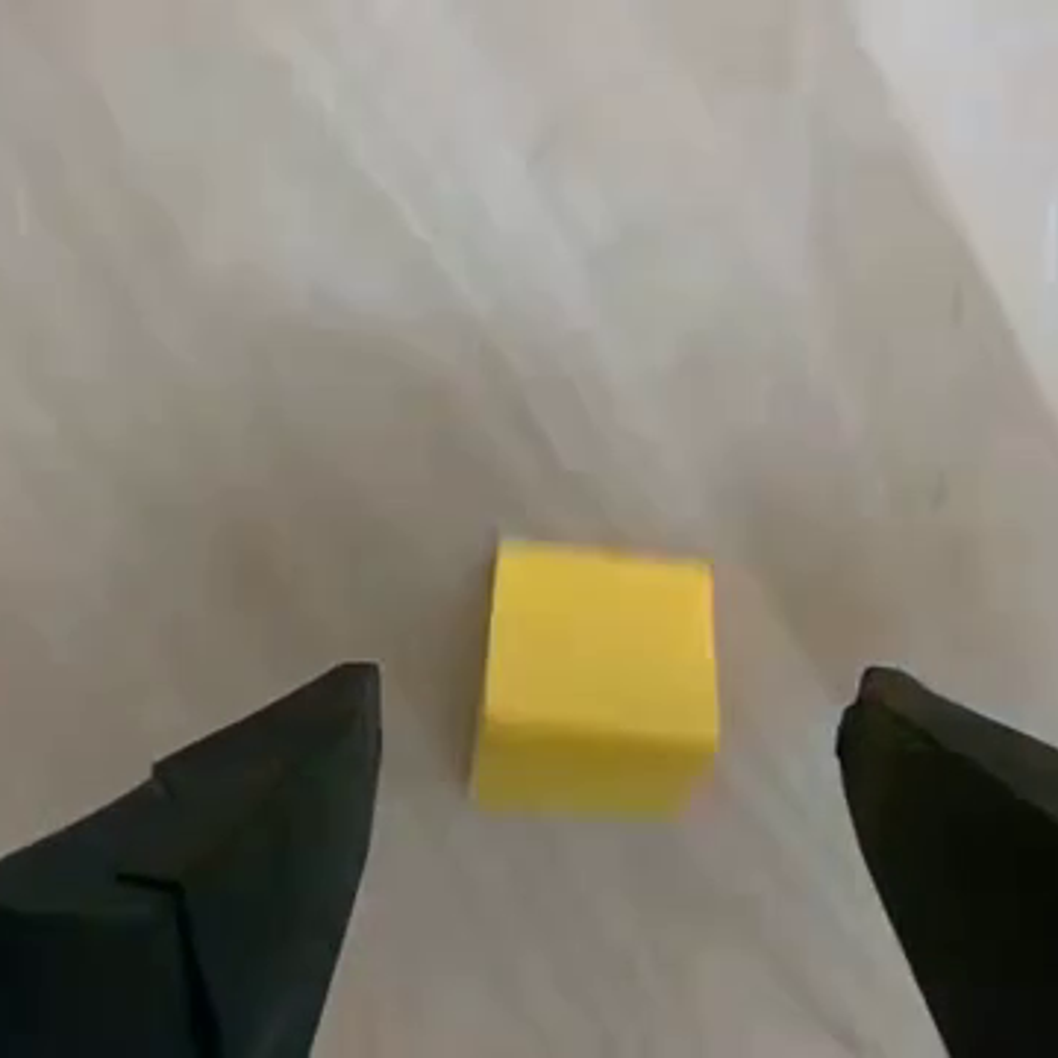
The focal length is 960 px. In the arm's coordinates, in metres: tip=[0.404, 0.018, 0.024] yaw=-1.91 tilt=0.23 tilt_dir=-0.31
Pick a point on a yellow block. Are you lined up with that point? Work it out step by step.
Yellow block: at (598, 677)
Spot straight below the gripper: (605, 658)
Gap right in the image ≈ -0.002 m
Gap up in the image ≈ -0.002 m
Image right, in the arm's axes = (cos(yaw), sin(yaw)) = (cos(-1.91), sin(-1.91)) = (-0.333, -0.943)
Image up, in the arm's axes = (-sin(yaw), cos(yaw)) = (0.943, -0.333)
Move = gap right × image right + gap up × image up = -0.002 × (-0.333, -0.943) + (-0.002) × (0.943, -0.333) = (-0.001, 0.003) m
Goal = tip + move = (0.404, 0.018) + (-0.001, 0.003) = (0.403, 0.021) m
Distance to move = √((-0.001)² + 0.003²) = 0.003 m
Lined up (within 0.02 m)? 0.003 < 0.02, so yes
